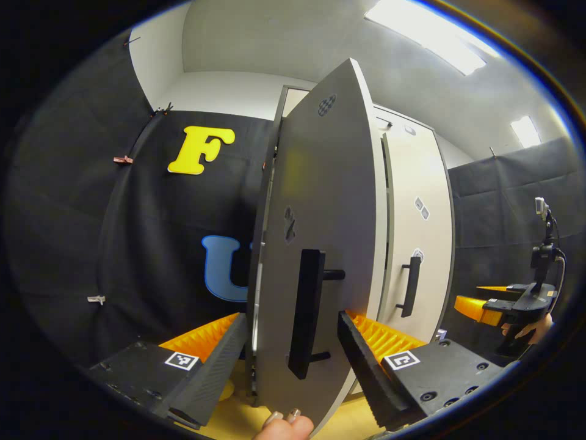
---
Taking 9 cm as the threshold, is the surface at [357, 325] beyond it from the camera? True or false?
true
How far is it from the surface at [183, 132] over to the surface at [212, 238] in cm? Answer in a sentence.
The 3D distance between the surface at [183, 132] and the surface at [212, 238] comes to 66.8 cm.
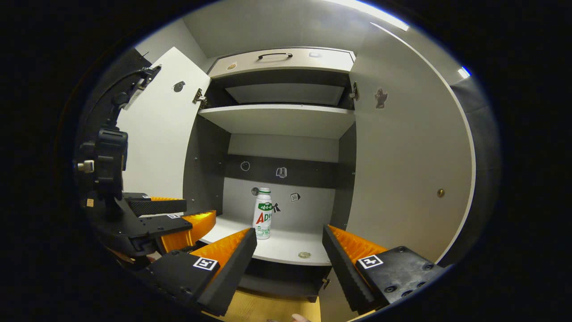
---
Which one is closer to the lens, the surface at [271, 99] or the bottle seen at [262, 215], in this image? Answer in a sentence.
The nearer to the camera, of the surface at [271, 99] and the bottle seen at [262, 215], is the bottle seen at [262, 215].
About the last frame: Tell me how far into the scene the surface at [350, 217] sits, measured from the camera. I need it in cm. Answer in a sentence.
From the lens, the surface at [350, 217] is about 27.6 cm away.
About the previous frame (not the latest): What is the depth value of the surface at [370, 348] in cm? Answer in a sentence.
The z-distance from the camera to the surface at [370, 348] is 8.2 cm.
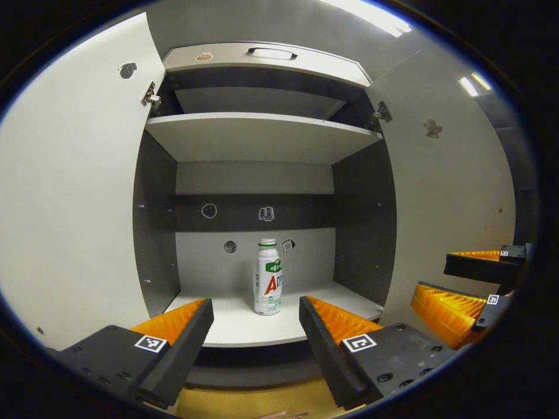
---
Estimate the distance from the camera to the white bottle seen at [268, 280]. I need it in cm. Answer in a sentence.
The range from the camera to the white bottle seen at [268, 280] is 37.4 cm.
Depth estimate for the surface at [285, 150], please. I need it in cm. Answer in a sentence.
The distance between the lens and the surface at [285, 150] is 46.4 cm.
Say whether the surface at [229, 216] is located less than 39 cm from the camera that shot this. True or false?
false
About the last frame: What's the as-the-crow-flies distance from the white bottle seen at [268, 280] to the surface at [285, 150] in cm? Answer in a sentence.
Between the white bottle seen at [268, 280] and the surface at [285, 150], the distance is 36.1 cm.
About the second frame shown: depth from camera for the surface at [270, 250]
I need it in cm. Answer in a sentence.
The estimated depth of the surface at [270, 250] from the camera is 34.1 cm.
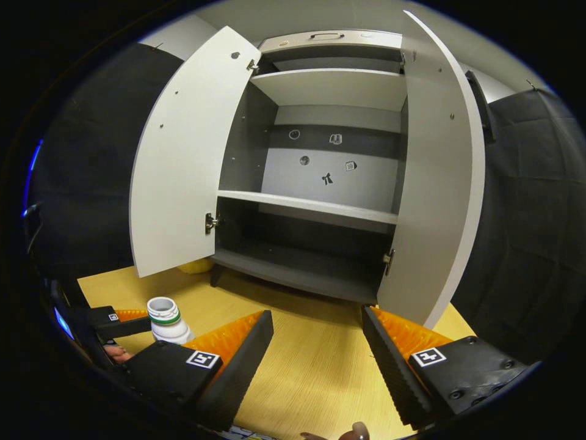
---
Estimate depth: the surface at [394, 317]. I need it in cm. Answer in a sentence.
Relative to the camera, the surface at [394, 317] sits at a depth of 11.0 cm.
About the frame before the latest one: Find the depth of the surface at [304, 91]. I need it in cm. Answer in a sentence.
Seen from the camera, the surface at [304, 91] lies at a depth of 39.3 cm.
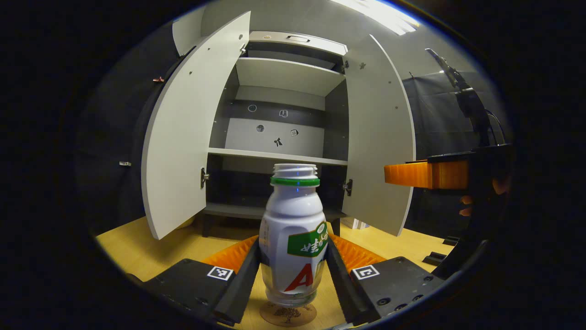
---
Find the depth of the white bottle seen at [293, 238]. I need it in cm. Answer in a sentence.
In camera coordinates, the white bottle seen at [293, 238] has a depth of 9.2 cm.
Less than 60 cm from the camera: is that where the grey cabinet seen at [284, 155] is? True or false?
true
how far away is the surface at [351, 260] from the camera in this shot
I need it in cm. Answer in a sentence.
Looking through the camera, the surface at [351, 260] is about 7.7 cm away.
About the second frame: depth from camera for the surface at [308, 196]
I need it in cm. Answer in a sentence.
From where the picture was taken, the surface at [308, 196] is about 54.6 cm away.
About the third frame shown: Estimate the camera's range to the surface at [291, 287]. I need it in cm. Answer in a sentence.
The camera sees the surface at [291, 287] at a depth of 55.7 cm.
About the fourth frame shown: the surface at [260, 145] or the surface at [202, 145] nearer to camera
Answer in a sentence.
Comparing how far the surface at [260, 145] and the surface at [202, 145] are from the camera, the nearer is the surface at [202, 145].
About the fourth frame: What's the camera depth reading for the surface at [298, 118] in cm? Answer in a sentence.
Measured from the camera, the surface at [298, 118] is 67.0 cm away.
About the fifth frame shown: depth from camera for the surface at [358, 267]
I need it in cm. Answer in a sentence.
The camera sees the surface at [358, 267] at a depth of 6.7 cm.
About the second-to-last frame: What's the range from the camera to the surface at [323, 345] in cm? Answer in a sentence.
From where the picture was taken, the surface at [323, 345] is about 36.7 cm away.
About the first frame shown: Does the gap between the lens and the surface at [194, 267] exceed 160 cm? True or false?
false
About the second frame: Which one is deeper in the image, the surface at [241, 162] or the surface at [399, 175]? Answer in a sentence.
Of the surface at [399, 175] and the surface at [241, 162], the one sitting further away is the surface at [241, 162].
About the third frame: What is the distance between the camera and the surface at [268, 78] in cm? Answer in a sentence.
The surface at [268, 78] has a depth from the camera of 33.4 cm.
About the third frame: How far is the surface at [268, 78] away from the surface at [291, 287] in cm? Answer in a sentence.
The distance of the surface at [268, 78] from the surface at [291, 287] is about 67.5 cm.
